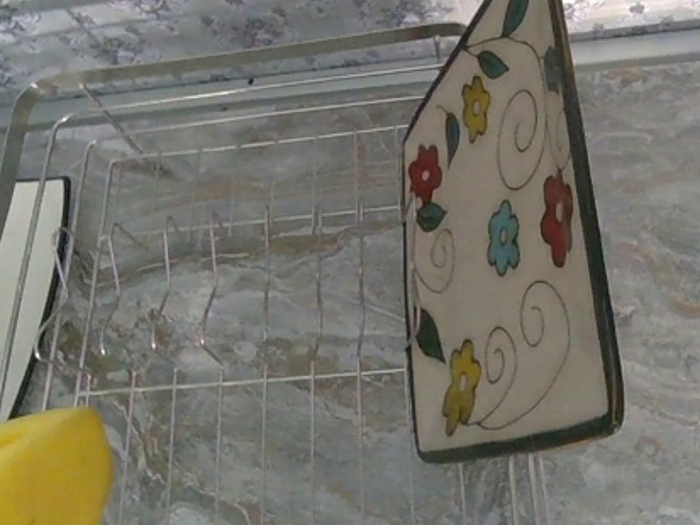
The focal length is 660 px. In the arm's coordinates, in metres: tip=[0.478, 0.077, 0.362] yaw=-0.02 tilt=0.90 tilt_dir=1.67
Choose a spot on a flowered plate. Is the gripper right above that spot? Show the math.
Flowered plate: at (511, 320)
Spot straight below the gripper: (516, 485)
Gap right in the picture ≈ 0.007 m
Gap up in the picture ≈ 0.065 m
Picture right, in the arm's axes = (cos(yaw), sin(yaw)) = (cos(-0.02), sin(-0.02)) = (1.000, -0.020)
Picture up, in the arm's axes = (-sin(yaw), cos(yaw)) = (0.020, 1.000)
Move = gap right × picture right + gap up × picture up = 0.007 × (1.000, -0.020) + 0.065 × (0.020, 1.000) = (0.008, 0.065) m
New position = tip + move = (0.478, 0.077) + (0.008, 0.065) = (0.486, 0.142) m
Distance to move = √(0.008² + 0.065²) = 0.065 m
Lined up (within 0.02 m)? 0.065 ≥ 0.02, so no
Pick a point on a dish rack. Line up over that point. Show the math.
Dish rack: at (227, 326)
Spot straight below the gripper: (516, 485)
Gap right in the picture ≈ -0.193 m
Gap up in the picture ≈ 0.104 m
Picture right, in the arm's axes = (cos(yaw), sin(yaw)) = (cos(-0.02), sin(-0.02)) = (1.000, -0.020)
Picture up, in the arm's axes = (-sin(yaw), cos(yaw)) = (0.020, 1.000)
Move = gap right × picture right + gap up × picture up = -0.193 × (1.000, -0.020) + 0.104 × (0.020, 1.000) = (-0.191, 0.108) m
New position = tip + move = (0.478, 0.077) + (-0.191, 0.108) = (0.287, 0.185) m
Distance to move = √((-0.191)² + 0.108²) = 0.219 m
Already lined up (within 0.02 m)? 0.219 ≥ 0.02, so no
